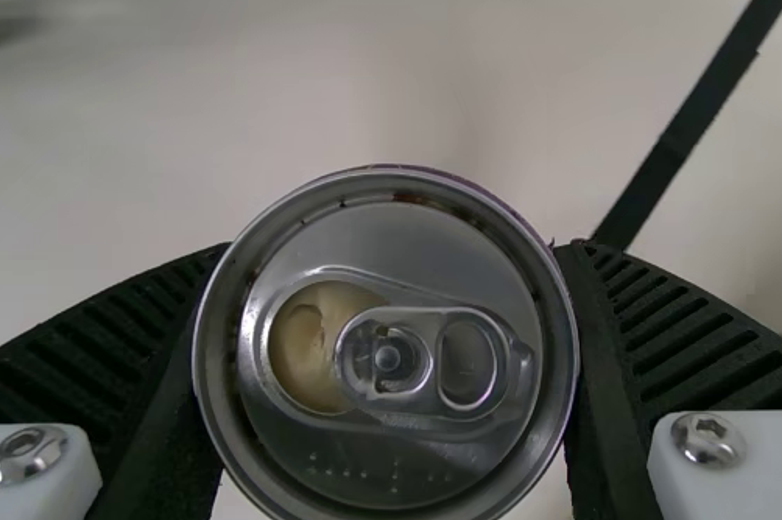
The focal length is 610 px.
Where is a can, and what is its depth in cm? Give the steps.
Pixel: (387, 351)
Opposite edges: (210, 431), (565, 288)
Apparent size = √((565 − 210)² + (431 − 288)²) = 383 px
True size ≈ 5.3 cm
Depth = focal length × true size / apparent size = 610 × 5.3 / 383 = 8.4 cm
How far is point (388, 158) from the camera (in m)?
0.311
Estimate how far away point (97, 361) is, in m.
0.082
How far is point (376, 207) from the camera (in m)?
0.091
